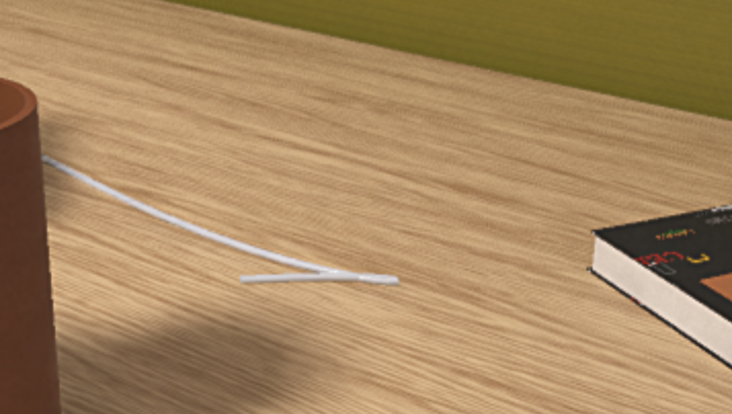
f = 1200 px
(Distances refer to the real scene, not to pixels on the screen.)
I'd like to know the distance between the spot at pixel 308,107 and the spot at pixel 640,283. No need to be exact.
I'd say 28 cm.
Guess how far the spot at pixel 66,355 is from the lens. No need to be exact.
About 43 cm from the camera.
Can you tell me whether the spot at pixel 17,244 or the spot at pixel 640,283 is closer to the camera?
The spot at pixel 17,244, by the look of it.
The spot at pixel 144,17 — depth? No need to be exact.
Roughly 89 cm.
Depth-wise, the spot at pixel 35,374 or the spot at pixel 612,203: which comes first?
The nearer one is the spot at pixel 35,374.
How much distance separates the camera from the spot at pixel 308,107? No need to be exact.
Roughly 70 cm.
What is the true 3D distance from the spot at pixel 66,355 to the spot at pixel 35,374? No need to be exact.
It comes to 8 cm.
